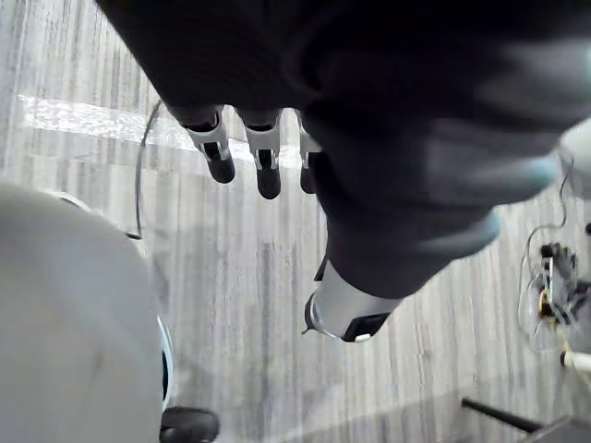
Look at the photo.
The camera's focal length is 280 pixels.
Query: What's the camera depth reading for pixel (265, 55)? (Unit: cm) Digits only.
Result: 6.5
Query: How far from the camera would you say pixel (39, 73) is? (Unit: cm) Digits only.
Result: 47.8
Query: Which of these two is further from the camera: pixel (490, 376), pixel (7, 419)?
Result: pixel (490, 376)
